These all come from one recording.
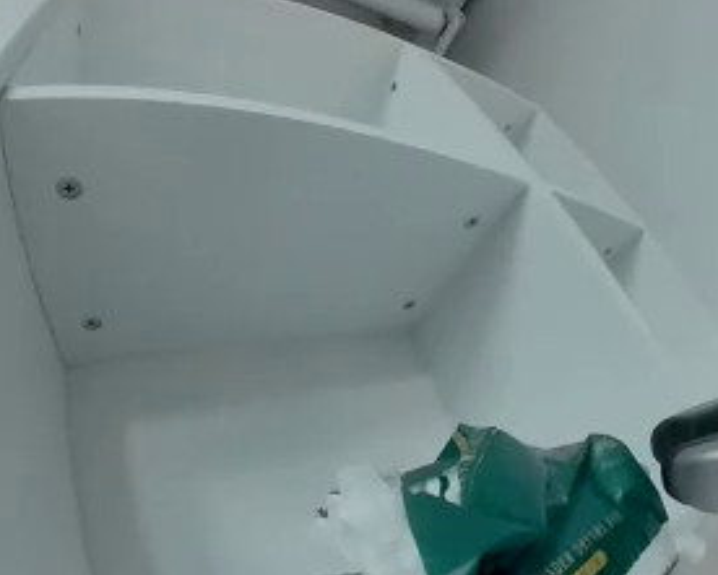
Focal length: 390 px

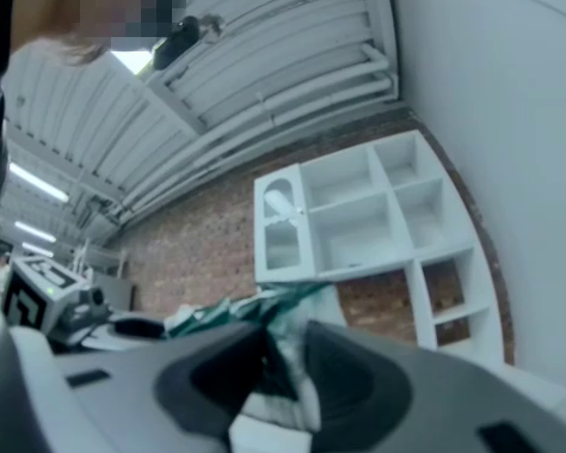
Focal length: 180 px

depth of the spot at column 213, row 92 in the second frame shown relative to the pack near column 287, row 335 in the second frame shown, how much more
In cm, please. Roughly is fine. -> 130 cm
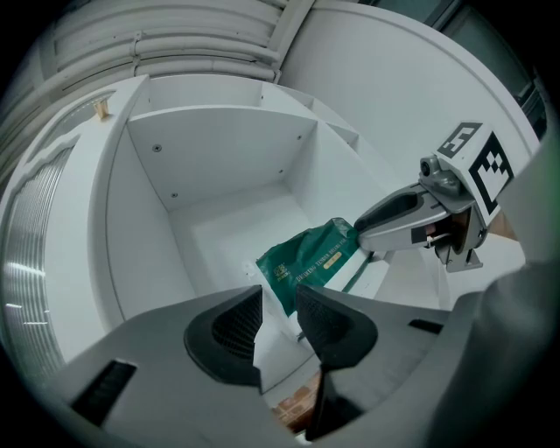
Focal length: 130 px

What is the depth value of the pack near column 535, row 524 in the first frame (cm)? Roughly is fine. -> 8 cm
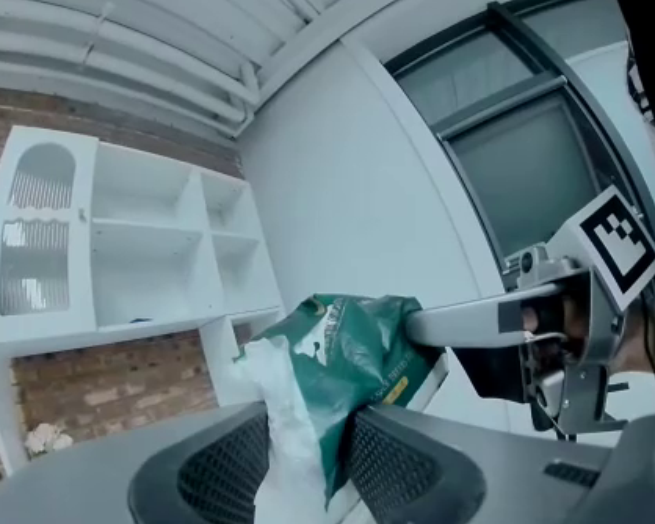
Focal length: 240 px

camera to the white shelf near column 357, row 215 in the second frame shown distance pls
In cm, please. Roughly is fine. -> 93 cm
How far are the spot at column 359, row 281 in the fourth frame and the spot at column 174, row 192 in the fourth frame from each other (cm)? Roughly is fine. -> 95 cm
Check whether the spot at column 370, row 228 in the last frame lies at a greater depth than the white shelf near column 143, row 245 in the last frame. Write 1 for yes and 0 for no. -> 1
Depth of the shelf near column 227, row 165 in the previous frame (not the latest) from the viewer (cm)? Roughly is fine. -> 28 cm
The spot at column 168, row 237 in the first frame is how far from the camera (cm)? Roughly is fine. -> 27 cm
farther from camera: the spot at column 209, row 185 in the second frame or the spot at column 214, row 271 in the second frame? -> the spot at column 209, row 185 in the second frame
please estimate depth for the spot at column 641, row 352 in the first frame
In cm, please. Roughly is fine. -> 26 cm
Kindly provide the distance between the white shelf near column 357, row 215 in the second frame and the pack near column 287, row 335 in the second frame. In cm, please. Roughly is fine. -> 93 cm
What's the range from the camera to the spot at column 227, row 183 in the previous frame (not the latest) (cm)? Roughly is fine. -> 33 cm
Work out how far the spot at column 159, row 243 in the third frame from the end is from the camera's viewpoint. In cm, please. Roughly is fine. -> 192 cm
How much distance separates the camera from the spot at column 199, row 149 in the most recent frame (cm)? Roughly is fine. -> 138 cm
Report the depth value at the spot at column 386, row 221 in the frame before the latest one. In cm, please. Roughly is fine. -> 12 cm
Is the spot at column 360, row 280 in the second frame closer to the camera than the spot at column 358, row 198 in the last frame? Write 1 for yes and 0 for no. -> 1
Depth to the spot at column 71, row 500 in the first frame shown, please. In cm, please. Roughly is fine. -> 23 cm
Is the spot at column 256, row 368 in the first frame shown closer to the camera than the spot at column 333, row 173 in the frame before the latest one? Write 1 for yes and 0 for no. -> 0
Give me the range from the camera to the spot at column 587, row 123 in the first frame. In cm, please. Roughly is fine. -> 89 cm
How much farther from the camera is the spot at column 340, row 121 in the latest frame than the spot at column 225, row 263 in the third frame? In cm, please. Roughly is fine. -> 95 cm
